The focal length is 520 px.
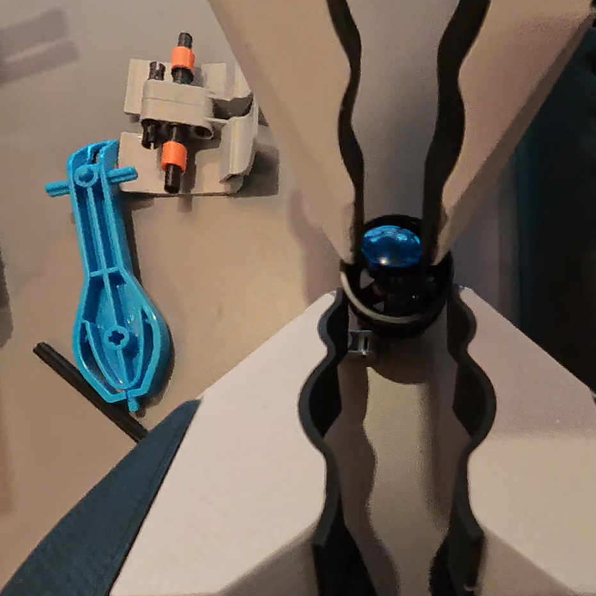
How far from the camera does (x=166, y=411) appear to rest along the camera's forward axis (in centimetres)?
16.9

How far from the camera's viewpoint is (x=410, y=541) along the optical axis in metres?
0.140

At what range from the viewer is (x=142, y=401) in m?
0.171

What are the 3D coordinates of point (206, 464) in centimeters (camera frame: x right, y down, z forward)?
(-1.3, 2.7, 8.3)

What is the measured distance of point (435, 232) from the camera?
11.9 centimetres

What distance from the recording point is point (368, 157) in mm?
192

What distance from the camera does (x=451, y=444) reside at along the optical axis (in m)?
0.149

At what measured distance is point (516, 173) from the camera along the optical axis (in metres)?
0.179

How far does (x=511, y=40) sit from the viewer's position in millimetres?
91

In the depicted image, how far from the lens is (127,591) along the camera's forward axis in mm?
65
